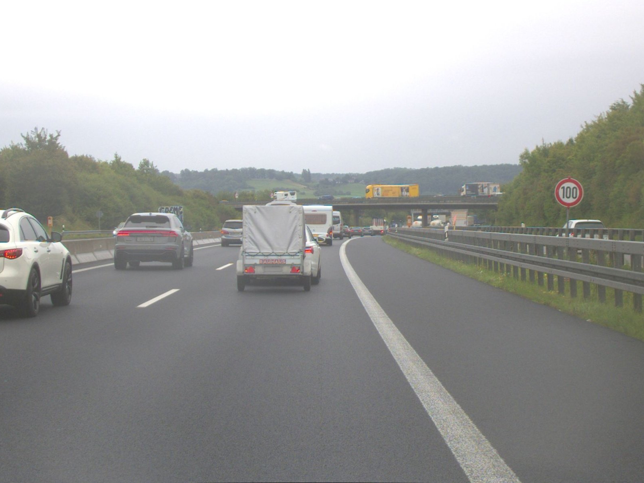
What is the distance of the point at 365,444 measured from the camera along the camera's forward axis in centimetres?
925

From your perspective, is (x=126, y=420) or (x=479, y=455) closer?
(x=479, y=455)

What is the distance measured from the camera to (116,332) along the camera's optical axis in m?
18.2

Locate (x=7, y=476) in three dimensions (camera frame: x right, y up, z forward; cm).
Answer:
(-185, -137, 809)

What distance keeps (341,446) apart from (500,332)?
32.1 feet

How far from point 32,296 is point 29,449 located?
11.2 m

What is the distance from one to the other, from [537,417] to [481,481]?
276 cm

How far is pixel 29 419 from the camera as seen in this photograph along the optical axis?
33.9 ft

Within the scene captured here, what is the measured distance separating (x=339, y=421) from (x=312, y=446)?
1.20m

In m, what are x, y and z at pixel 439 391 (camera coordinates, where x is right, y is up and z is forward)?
(1.04, -1.32, 12.25)

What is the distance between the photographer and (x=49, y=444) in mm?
9244

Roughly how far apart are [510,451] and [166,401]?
3.40 meters

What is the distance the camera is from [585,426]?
33.3ft

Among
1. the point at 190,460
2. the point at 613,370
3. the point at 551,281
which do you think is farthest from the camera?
the point at 551,281

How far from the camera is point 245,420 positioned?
10290 millimetres

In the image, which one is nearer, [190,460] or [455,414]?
[190,460]

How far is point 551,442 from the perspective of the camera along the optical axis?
943cm

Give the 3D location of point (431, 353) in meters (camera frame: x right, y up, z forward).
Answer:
(1.23, -1.26, 15.56)

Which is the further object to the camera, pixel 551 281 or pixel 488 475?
pixel 551 281

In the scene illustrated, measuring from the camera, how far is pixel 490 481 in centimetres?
807

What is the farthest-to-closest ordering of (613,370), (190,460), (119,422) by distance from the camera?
(613,370) → (119,422) → (190,460)

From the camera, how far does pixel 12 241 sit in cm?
1970

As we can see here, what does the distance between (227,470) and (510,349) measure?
8320mm
